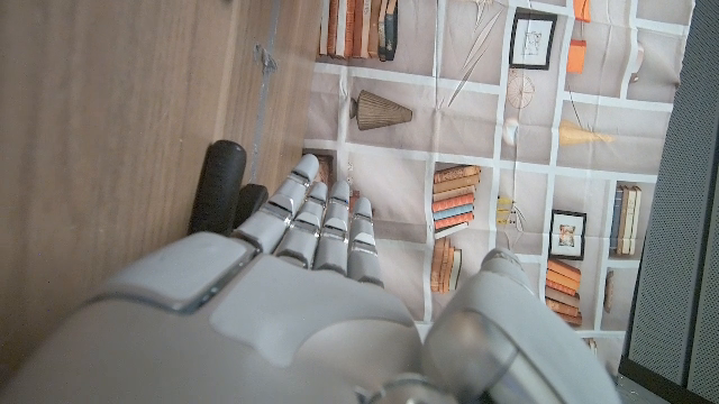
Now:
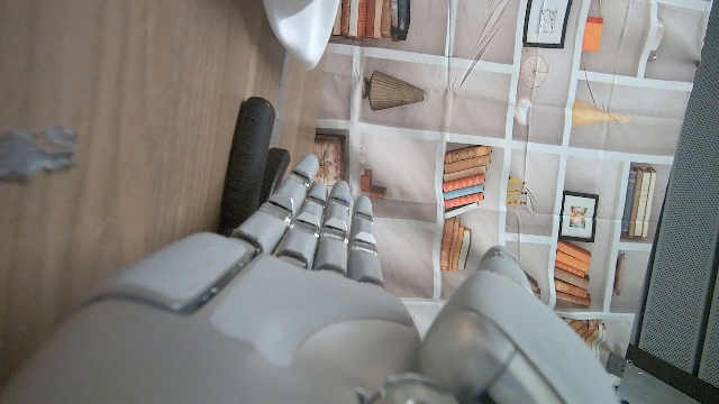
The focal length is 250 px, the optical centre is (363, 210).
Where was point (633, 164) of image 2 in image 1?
[619, 183]
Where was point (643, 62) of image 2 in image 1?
[625, 83]
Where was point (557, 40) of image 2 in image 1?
[543, 62]
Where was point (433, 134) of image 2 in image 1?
[421, 154]
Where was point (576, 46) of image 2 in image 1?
[561, 68]
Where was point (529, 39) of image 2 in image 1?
[515, 61]
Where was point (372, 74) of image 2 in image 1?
[360, 94]
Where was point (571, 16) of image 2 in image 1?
[555, 39]
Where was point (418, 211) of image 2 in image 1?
[408, 232]
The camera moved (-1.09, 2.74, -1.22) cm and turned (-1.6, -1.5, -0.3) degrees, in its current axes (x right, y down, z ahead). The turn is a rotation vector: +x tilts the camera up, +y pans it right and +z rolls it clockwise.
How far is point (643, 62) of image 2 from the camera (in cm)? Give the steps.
Match in image 1: (625, 83)
Lens distortion: small, but non-square pixels can throw off triangulation
Depth ≈ 55.8 cm
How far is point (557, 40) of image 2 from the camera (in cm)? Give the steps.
Match in image 1: (543, 62)
Lens distortion: small, but non-square pixels can throw off triangulation
Depth ≈ 54.3 cm
